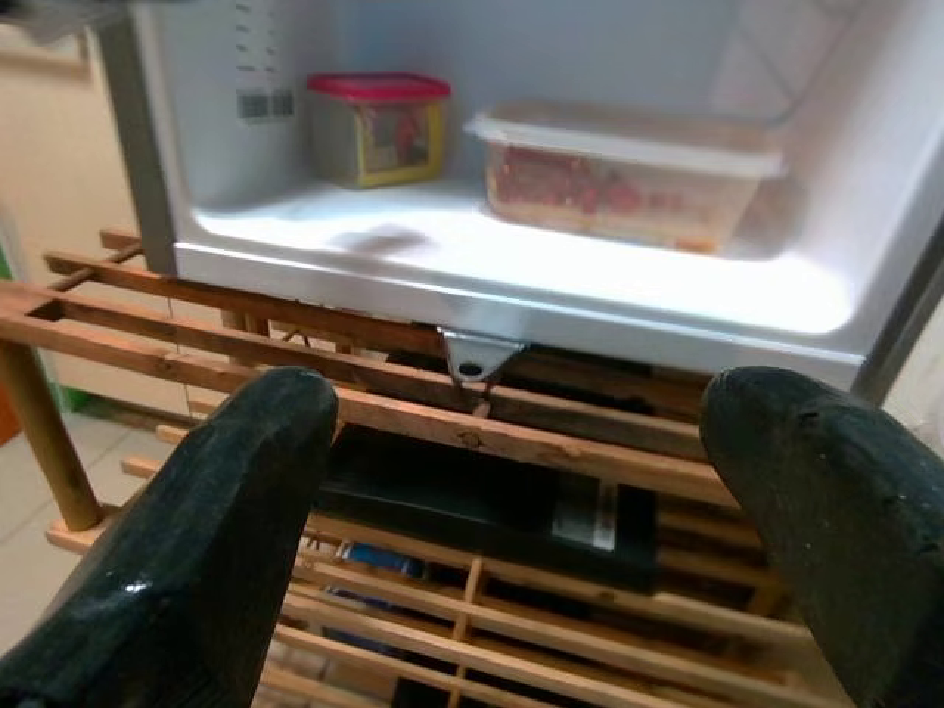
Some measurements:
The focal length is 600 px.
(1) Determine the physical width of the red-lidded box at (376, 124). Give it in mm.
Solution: 99mm
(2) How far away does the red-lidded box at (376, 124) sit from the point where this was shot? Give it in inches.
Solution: 16.0in
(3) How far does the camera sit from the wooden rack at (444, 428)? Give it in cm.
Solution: 27.3cm
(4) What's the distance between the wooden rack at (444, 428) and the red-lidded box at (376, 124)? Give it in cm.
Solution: 23.9cm
